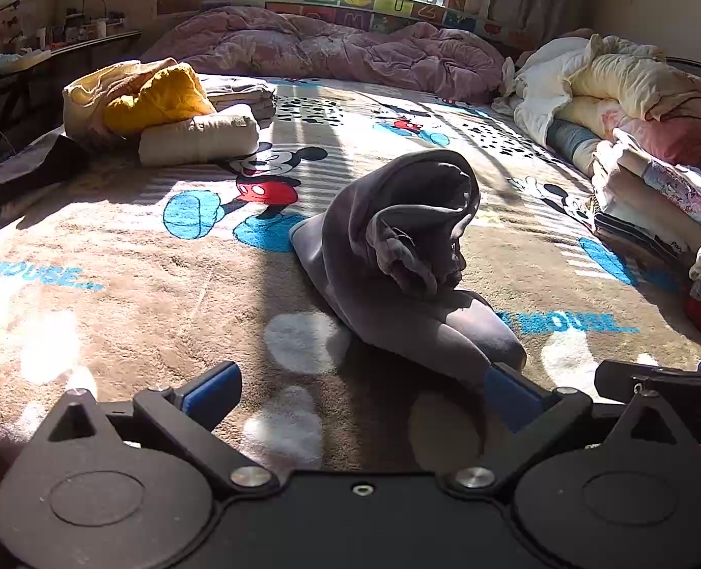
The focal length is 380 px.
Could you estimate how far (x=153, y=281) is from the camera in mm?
330

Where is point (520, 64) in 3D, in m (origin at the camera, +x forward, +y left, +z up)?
(1.375, -0.757, 0.992)

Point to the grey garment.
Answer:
(403,251)

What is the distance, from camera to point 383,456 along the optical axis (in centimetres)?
24.0

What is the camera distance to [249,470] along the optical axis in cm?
6.3

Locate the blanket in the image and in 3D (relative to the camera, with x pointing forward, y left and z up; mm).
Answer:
[123,317], at (290, 199, -29)

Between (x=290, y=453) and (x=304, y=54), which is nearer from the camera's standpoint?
(x=290, y=453)

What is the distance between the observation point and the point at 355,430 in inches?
9.97

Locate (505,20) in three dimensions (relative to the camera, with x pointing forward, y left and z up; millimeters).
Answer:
(1452, -770, 1331)

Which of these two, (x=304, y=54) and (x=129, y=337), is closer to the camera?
(x=129, y=337)

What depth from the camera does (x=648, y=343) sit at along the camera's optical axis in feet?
1.16

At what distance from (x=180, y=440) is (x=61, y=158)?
2.049 feet

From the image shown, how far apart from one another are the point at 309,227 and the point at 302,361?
0.506 feet

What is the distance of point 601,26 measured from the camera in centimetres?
128.9

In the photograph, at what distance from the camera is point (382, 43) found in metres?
1.45

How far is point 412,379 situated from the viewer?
11.54 inches

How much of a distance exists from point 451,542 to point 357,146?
69.7cm

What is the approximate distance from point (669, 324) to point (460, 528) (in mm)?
535
